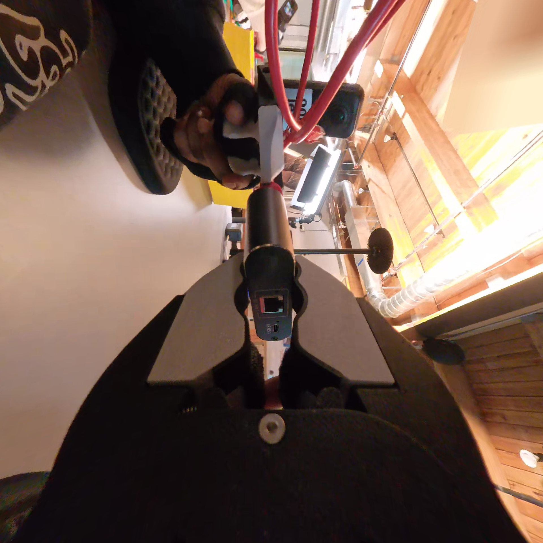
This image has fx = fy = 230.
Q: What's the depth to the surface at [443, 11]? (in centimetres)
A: 316.2 centimetres
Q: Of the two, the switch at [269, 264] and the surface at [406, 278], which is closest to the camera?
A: the switch at [269, 264]
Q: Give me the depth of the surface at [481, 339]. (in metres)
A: 2.677 metres
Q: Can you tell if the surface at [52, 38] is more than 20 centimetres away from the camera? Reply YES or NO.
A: NO
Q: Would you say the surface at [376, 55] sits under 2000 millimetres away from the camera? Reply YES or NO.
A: NO
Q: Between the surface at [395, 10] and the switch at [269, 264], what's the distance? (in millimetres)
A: 161 millimetres
